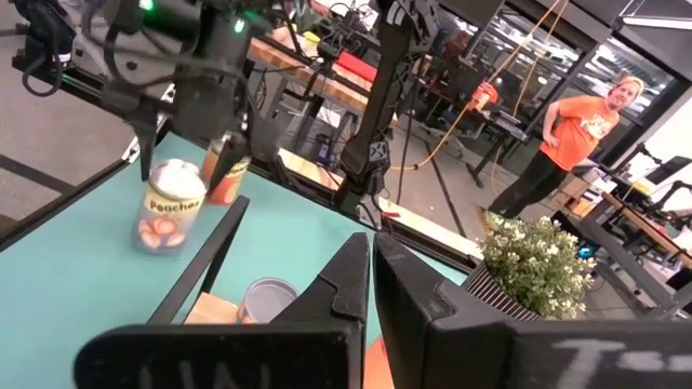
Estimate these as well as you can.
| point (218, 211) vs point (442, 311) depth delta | 49.4 cm |
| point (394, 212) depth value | 81.7 cm |
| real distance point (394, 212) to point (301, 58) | 112.5 cm |
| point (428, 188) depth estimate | 345.3 cm |
